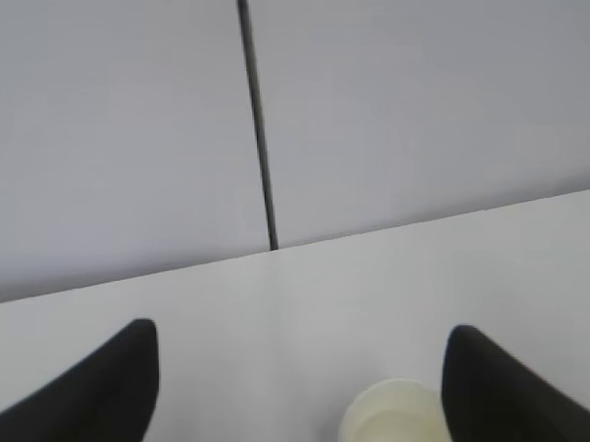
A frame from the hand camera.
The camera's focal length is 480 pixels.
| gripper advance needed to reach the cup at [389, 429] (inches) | 5.4 |
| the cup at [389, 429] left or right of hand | right |
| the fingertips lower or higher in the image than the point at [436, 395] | higher |
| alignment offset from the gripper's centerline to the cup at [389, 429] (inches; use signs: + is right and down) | 2.2, 6.4 |
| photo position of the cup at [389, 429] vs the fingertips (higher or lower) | lower |
